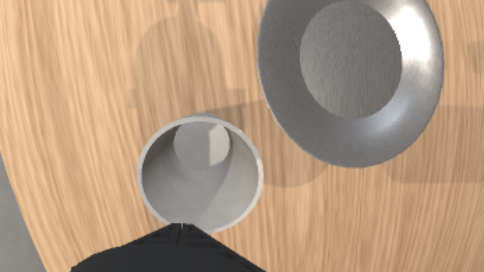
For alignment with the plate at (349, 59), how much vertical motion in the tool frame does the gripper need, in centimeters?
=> up: 8.5cm
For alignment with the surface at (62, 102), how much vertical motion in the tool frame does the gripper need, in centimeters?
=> up: 4.4cm
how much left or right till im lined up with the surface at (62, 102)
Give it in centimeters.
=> left: 12.5cm
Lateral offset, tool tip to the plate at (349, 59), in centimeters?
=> right: 13.7cm
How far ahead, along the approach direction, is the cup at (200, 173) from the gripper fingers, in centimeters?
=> 14.1cm
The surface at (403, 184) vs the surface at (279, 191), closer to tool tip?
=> the surface at (279, 191)
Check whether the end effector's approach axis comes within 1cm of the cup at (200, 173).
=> no
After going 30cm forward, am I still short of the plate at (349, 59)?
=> no
